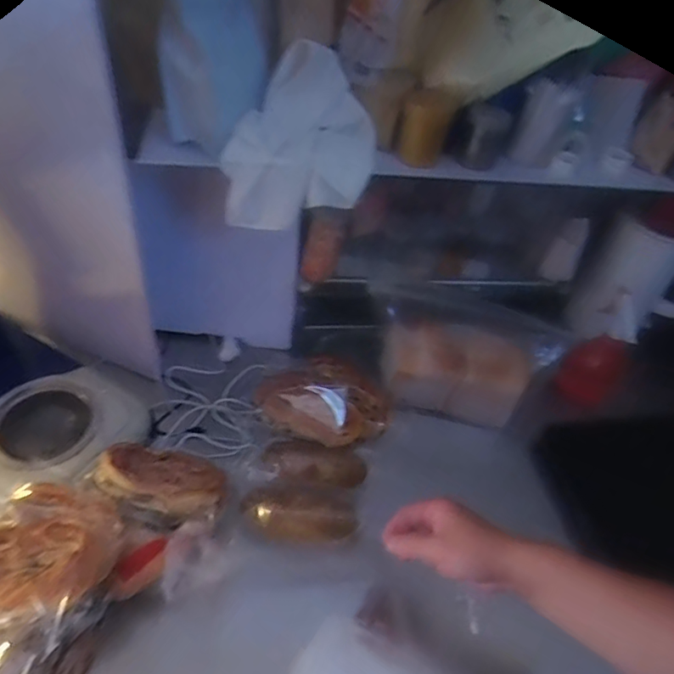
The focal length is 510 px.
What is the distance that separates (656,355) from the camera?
3.357 feet

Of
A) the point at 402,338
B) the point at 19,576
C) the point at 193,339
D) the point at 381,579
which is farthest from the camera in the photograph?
the point at 193,339

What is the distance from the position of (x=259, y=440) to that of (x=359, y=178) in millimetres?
401

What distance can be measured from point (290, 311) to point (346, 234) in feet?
0.530

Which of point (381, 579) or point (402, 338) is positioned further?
point (402, 338)

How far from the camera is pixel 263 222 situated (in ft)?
2.180

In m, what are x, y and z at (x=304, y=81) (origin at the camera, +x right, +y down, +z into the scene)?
(-0.040, -0.310, 0.626)

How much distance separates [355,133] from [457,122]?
0.142 m

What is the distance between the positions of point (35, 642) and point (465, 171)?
729mm

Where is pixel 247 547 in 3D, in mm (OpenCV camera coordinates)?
(-115, 271, 662)

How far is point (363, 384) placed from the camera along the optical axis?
2.691 feet

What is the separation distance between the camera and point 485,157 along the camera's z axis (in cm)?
69.7

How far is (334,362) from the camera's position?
85.0 cm

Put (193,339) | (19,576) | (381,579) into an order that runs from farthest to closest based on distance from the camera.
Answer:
(193,339) > (381,579) > (19,576)

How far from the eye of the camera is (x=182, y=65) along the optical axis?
1.883 ft

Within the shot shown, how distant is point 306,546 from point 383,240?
46.3 centimetres

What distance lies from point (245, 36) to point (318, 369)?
0.468m

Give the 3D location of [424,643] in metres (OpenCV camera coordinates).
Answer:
(0.109, 0.380, 0.640)

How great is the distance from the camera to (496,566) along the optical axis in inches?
19.24

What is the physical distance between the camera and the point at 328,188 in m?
0.636

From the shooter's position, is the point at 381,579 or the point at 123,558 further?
the point at 381,579

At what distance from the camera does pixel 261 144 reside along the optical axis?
0.610m
